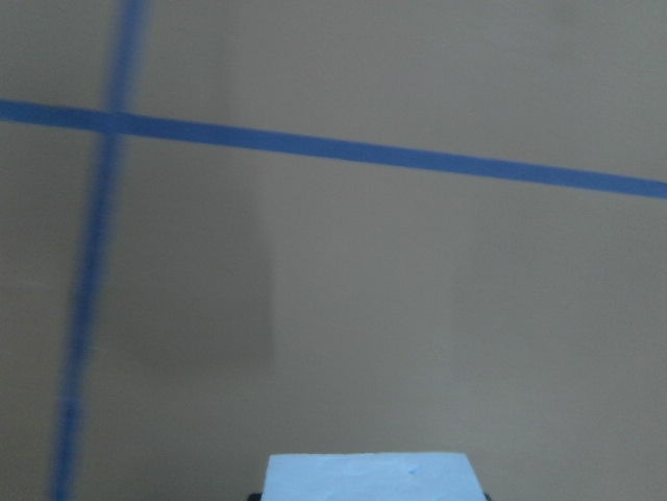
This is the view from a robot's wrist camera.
Need depth of point <634, 51> from the camera.
[A] 564 mm [B] 269 mm [C] 128 mm
[B] 269 mm
Need depth of point <166, 453> from the camera.
[A] 421 mm [B] 152 mm [C] 253 mm [D] 91 mm
[C] 253 mm
Point <623, 203> is how far from point <123, 98>?
[A] 412 mm [B] 275 mm
[B] 275 mm
Depth of point <73, 292> from the viewer?
[A] 443 mm [B] 239 mm [C] 130 mm
[B] 239 mm
Report the point-to-point distance between point <317, 444> and point <634, 51>.
[A] 280 mm [B] 131 mm
[A] 280 mm
How far is point <317, 444> from me, looking through this camera?
[A] 263 mm [B] 478 mm
[A] 263 mm
